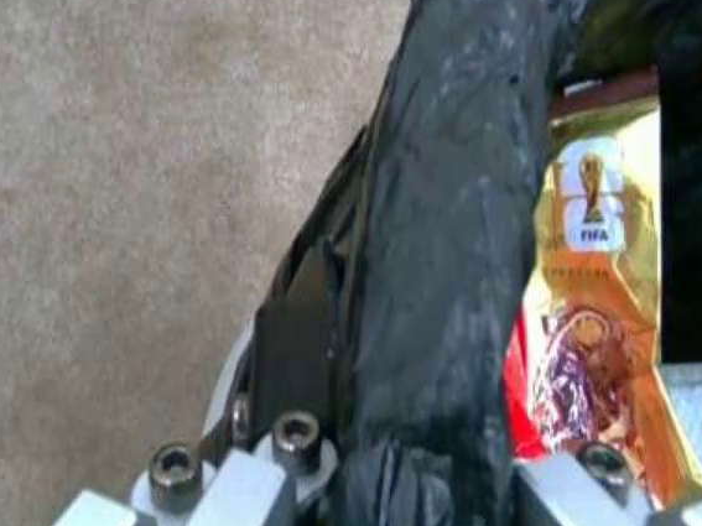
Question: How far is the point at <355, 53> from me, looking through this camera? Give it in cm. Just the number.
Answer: 70.4

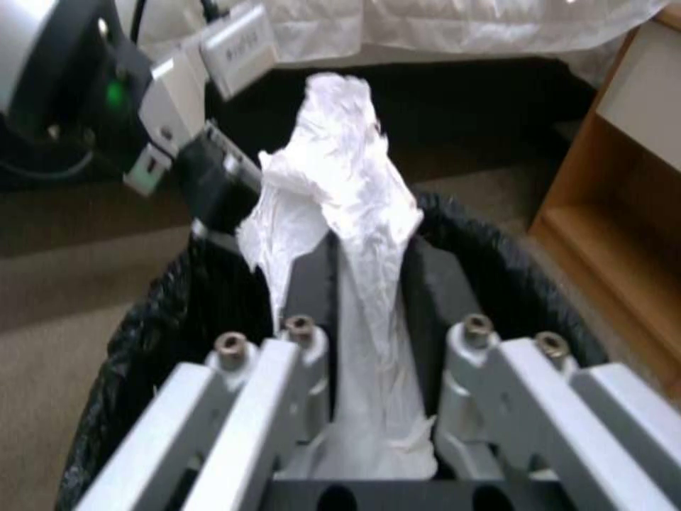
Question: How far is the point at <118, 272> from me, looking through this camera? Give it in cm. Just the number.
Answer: 66.6

